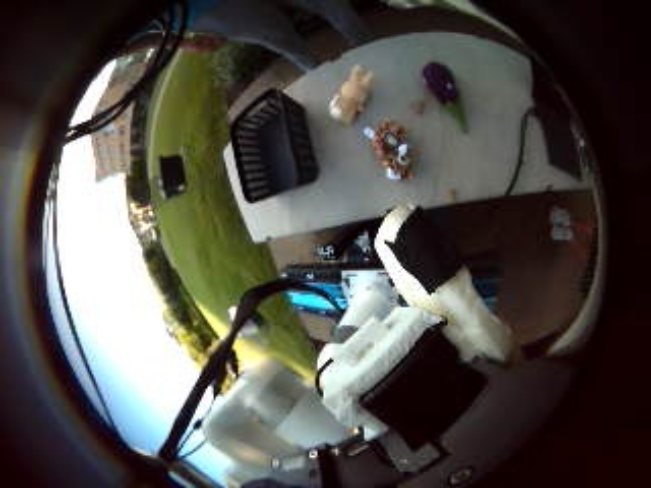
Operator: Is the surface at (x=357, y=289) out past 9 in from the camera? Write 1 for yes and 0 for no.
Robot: 1
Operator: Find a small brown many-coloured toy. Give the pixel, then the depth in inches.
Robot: (x=387, y=147), 13.4 in
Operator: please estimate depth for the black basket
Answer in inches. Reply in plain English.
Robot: It's roughly 22.3 in from the lens.
